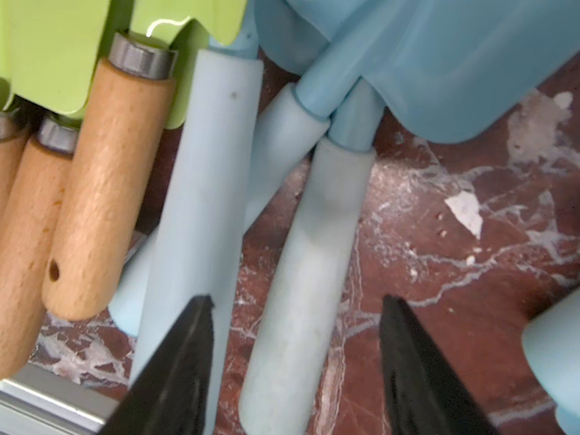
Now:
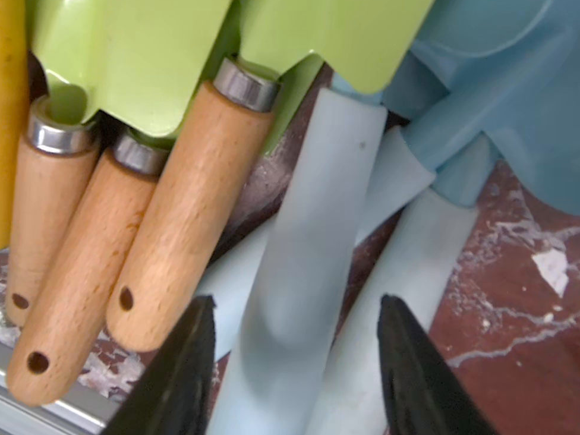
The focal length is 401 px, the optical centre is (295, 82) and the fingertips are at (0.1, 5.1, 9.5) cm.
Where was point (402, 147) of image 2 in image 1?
[292, 100]
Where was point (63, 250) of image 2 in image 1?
[0, 233]
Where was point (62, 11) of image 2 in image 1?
out of view
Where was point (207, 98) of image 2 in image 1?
[103, 72]
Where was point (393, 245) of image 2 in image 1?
[305, 200]
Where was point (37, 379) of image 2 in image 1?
out of view
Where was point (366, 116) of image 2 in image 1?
[237, 69]
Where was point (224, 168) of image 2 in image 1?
[125, 134]
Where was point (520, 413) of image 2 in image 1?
[459, 360]
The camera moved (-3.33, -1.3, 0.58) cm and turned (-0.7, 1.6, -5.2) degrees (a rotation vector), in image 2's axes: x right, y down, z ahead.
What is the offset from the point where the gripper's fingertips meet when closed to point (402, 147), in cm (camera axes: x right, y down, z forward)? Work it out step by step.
In image 1: (292, 100)
Lens distortion: small
Corrected for the turn = (292, 100) rotated by (0.7, -1.6, 5.2) degrees = (279, 94)
Disparity in x = 279 - 402 = -123 px
Pixels from centre = 279 - 295 = -16 px
Depth = (focal length * move right - pixels from centre * move ahead) / disparity = (401 * (-3.33) - (-16) * 0.58) / (-123) = (-1335.33 - (-9.28)) / (-123) = -1326.05 / (-123) = 10.8 cm
Right of the camera ~ 2.9 cm
Down from the camera ~ 1.6 cm
From the fingertips = (right, down, depth) - fingertips = (2.9, 1.6, 10.8) - (0.1, 5.1, 9.5) = (2.8, -3.5, 1.3) cm
Would closing now pinch that exact spot? no
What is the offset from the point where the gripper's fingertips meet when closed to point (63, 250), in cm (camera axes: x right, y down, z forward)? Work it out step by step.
In image 1: (0, 233)
Lens distortion: small
Corrected for the turn = (0, 233) rotated by (0.7, -1.6, 5.2) degrees = (-29, 202)
Disparity in x = -29 - 63 = -92 px
Pixels from centre = -29 - 295 = -324 px
Depth = (focal length * move right - pixels from centre * move ahead) / disparity = (401 * (-3.33) - (-324) * 0.58) / (-92) = (-1335.33 - (-187.92)) / (-92) = -1147.41 / (-92) = 12.5 cm
Right of the camera ~ -7.3 cm
Down from the camera ~ 4.9 cm
From the fingertips = (right, down, depth) - fingertips = (-7.3, 4.9, 12.5) - (0.1, 5.1, 9.5) = (-7.4, -0.2, 3.0) cm
Would closing now pinch that exact spot? no
